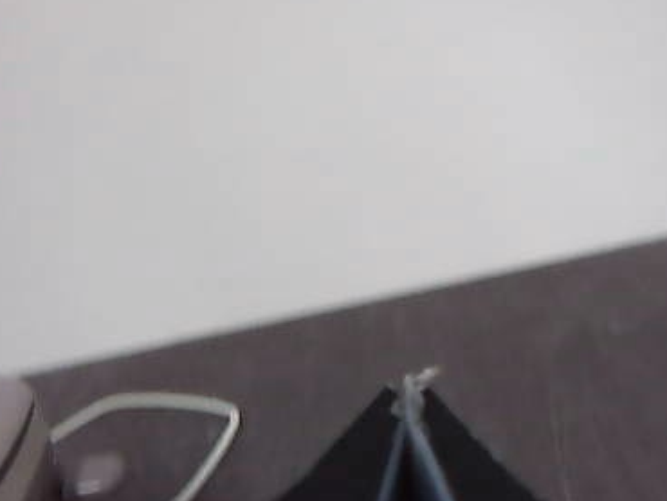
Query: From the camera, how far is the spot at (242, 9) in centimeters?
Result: roughly 73.1 cm
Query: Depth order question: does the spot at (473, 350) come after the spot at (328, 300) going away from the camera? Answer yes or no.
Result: no
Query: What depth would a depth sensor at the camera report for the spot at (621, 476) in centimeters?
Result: roughly 52.2 cm
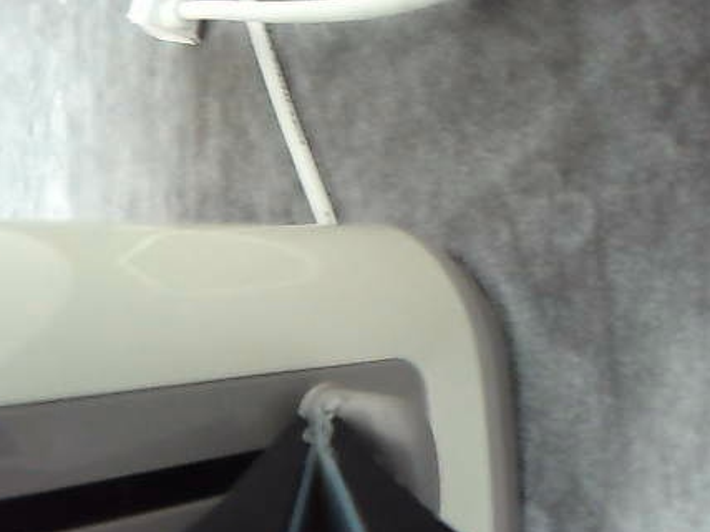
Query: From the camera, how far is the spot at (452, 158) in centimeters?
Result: roughly 21.0 cm
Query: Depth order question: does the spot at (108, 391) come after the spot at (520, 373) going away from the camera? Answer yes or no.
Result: no
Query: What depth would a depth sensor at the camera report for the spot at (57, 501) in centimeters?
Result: roughly 12.3 cm
